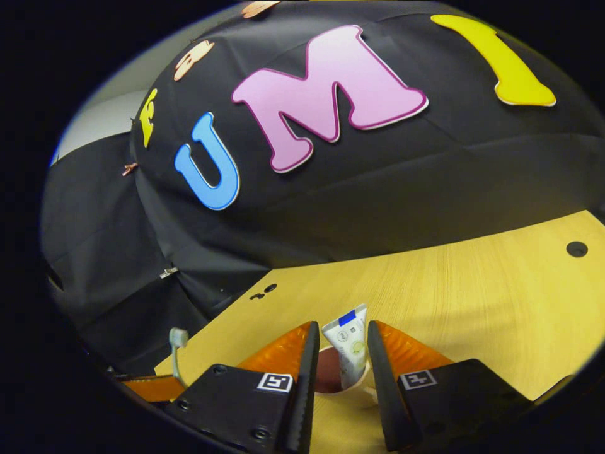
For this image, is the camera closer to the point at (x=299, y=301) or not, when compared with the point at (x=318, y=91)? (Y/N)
N

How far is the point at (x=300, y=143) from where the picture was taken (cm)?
39.4 cm

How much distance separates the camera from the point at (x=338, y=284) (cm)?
46.9 cm

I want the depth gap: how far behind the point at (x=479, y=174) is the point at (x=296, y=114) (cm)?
10.8 cm

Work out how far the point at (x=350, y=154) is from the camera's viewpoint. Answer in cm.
36.1 cm

